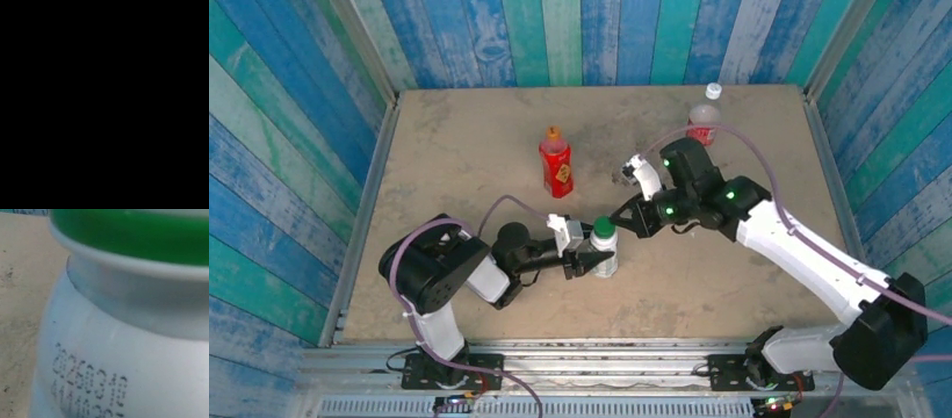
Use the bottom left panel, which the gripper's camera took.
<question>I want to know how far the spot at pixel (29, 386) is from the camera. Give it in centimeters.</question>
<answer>30.5 cm.</answer>
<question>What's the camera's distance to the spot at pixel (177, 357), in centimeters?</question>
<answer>4.6 cm.</answer>
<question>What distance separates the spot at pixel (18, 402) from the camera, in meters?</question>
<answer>0.291 m.</answer>
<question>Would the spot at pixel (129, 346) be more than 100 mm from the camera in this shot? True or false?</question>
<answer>False.</answer>
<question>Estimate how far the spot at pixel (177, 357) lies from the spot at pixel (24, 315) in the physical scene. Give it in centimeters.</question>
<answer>36.4 cm.</answer>
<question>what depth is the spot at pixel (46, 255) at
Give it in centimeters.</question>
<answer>54.0 cm.</answer>
